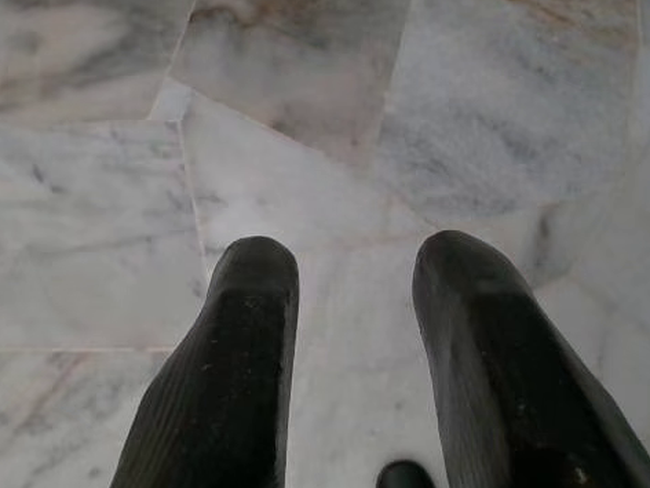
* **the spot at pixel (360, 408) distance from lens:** 661 mm
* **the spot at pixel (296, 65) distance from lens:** 784 mm
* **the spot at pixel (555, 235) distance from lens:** 699 mm
